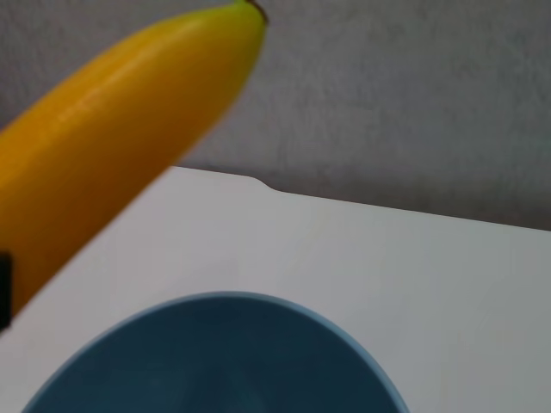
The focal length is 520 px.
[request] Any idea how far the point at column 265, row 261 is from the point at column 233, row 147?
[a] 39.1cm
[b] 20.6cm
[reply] [b] 20.6cm
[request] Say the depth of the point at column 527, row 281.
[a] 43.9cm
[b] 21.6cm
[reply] [a] 43.9cm
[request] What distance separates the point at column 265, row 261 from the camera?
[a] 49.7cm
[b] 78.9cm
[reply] [a] 49.7cm
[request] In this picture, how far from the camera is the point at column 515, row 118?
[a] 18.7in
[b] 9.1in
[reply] [a] 18.7in
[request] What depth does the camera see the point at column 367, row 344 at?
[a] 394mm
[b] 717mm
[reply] [a] 394mm
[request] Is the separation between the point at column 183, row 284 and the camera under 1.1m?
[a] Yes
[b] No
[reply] [a] Yes
